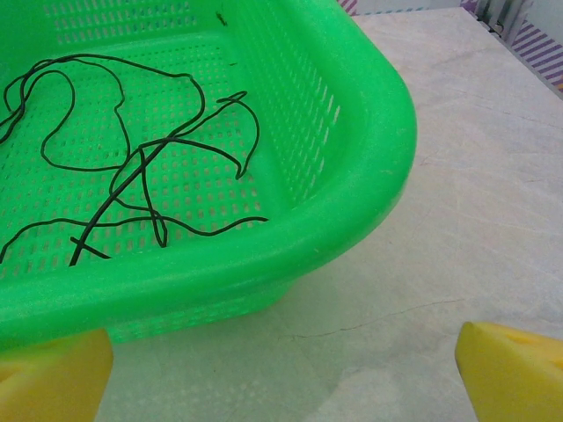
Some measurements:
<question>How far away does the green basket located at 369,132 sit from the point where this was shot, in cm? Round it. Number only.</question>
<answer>10</answer>
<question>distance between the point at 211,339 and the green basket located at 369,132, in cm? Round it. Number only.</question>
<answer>12</answer>
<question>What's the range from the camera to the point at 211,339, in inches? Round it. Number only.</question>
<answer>6</answer>
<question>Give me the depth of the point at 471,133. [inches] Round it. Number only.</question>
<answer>10</answer>
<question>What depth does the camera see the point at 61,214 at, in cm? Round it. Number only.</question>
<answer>21</answer>
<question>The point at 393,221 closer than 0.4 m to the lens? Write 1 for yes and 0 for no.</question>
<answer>1</answer>
